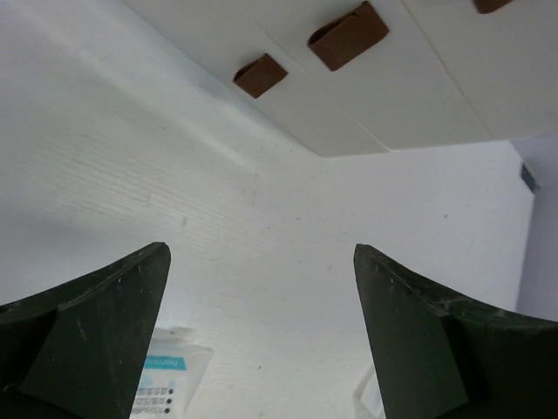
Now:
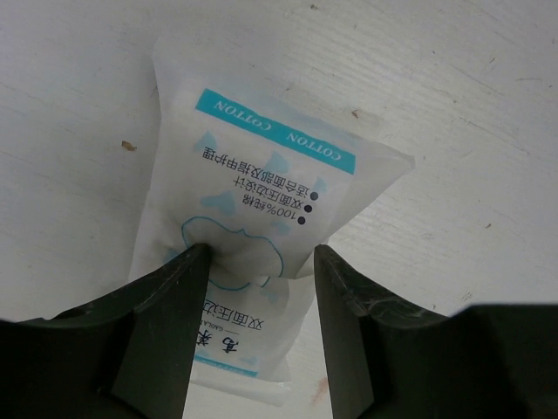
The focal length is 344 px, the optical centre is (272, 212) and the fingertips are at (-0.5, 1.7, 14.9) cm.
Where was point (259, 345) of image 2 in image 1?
out of view
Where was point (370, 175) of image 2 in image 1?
[194, 367]
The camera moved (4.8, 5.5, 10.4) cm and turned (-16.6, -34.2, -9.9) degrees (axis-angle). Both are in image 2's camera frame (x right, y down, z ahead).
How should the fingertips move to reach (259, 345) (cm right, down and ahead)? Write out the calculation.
Match in image 1: out of view, so can't triangulate
Estimated depth ~ 15.6 cm
Right of the camera = (x - centre x) * depth / focal length = (259 - 272) * 15.6 / 344 = -0.6 cm
Down from the camera = (y - centre y) * depth / focal length = (345 - 212) * 15.6 / 344 = 6.0 cm
Offset = (right, down, depth) - fingertips = (-0.6, 6.0, 15.6) - (-0.5, 1.7, 14.9) = (-0.1, 4.3, 0.7) cm
Would the fingertips close on that exact spot? no
